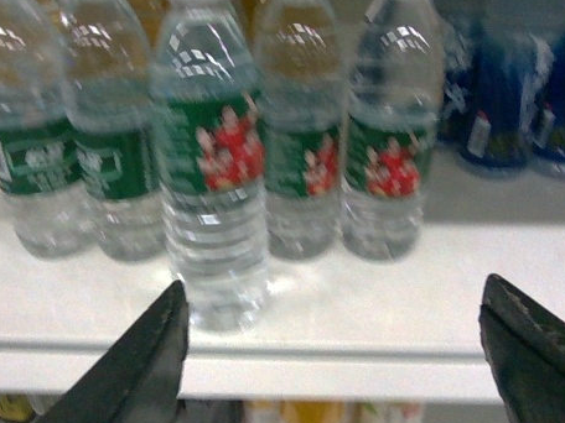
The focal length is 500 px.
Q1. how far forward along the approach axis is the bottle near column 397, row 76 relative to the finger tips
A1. about 23.3 cm

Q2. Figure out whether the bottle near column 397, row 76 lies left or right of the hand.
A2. right

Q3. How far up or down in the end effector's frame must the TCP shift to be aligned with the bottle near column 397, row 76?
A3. down by 2.9 cm

